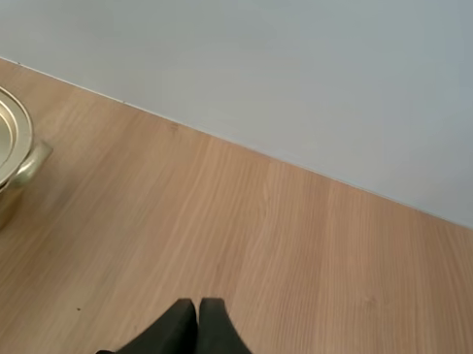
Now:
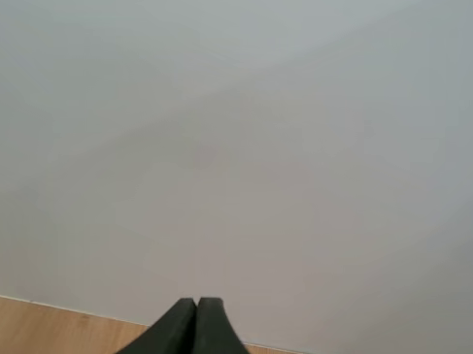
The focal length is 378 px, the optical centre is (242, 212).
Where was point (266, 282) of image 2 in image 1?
[370, 108]
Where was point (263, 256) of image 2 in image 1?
[377, 75]
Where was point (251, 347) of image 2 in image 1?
[333, 181]
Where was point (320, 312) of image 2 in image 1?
[417, 153]
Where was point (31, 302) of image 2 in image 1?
[124, 102]
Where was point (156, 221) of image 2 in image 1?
[271, 15]
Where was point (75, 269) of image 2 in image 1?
[173, 67]
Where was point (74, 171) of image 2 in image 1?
out of view
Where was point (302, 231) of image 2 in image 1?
[431, 46]
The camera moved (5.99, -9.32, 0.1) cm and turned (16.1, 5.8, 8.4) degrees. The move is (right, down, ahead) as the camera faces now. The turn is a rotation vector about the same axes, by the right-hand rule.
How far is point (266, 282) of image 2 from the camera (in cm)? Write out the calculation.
In image 1: (370, 108)
Lens distortion: small
With the camera's turn undone = (370, 108) rotated by (-16.1, -5.8, -8.4) degrees = (316, 204)
Parallax in y = 204 - 282 = -78 px
Pixels from centre = 204 - 212 = -8 px
Depth = (focal length * move down - pixels from centre * move ahead) / parallax = (378 * (-9.32) - (-8) * 0.1) / (-78) = (-3522.96 - (-0.8)) / (-78) = -3522.16 / (-78) = 45.2 cm
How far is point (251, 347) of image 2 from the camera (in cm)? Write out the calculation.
In image 1: (333, 181)
Lens distortion: small
With the camera's turn undone = (333, 181) rotated by (-16.1, -5.8, -8.4) degrees = (296, 277)
Parallax in y = 277 - 347 = -70 px
Pixels from centre = 277 - 212 = 65 px
Depth = (focal length * move down - pixels from centre * move ahead) / parallax = (378 * (-9.32) - 65 * 0.1) / (-70) = (-3522.96 - 6.5) / (-70) = -3529.46 / (-70) = 50.4 cm
